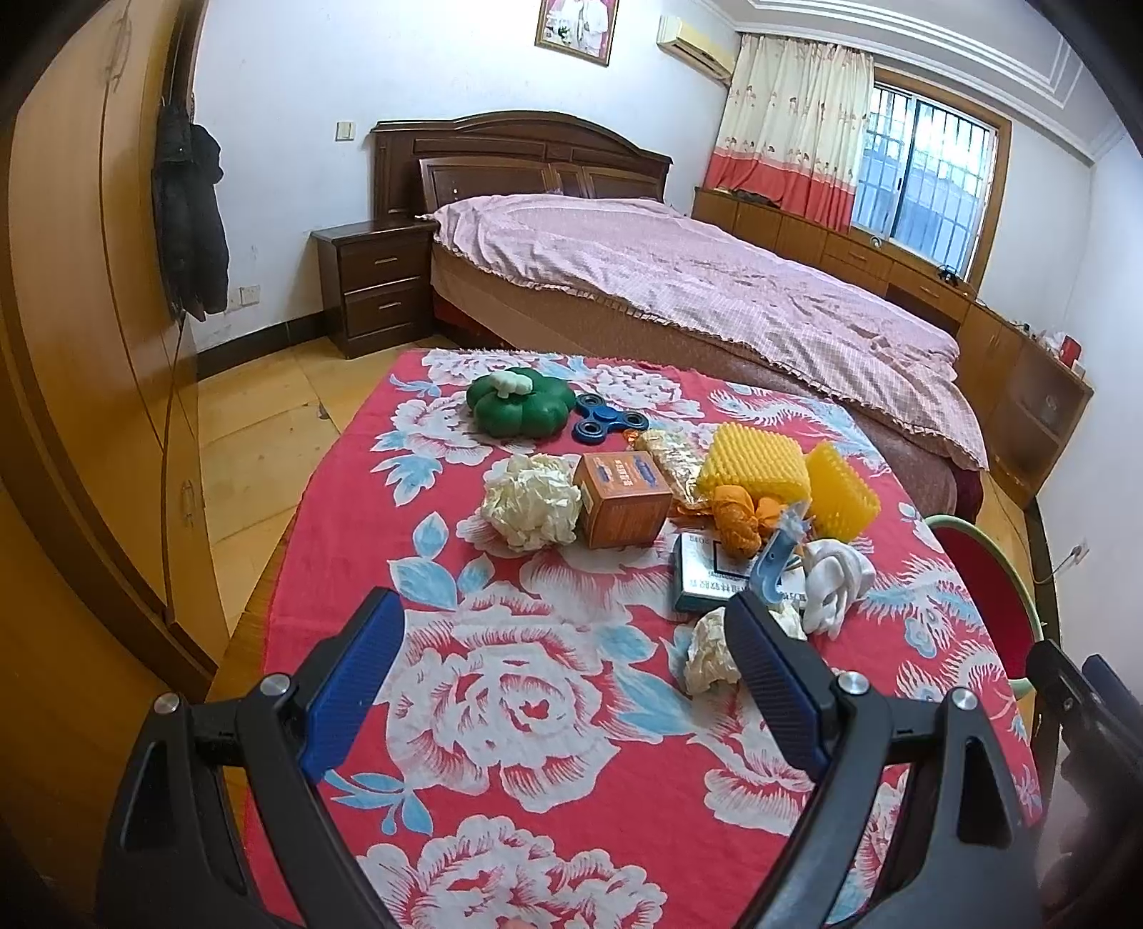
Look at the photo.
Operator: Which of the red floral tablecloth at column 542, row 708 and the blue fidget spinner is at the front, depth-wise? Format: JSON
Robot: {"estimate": "red floral tablecloth"}
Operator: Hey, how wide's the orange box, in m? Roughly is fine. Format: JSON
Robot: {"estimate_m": 0.05}
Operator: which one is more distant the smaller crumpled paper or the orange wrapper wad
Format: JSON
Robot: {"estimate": "orange wrapper wad"}
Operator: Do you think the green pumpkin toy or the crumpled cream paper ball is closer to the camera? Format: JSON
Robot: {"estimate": "crumpled cream paper ball"}
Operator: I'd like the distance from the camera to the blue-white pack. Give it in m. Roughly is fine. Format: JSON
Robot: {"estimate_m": 0.25}
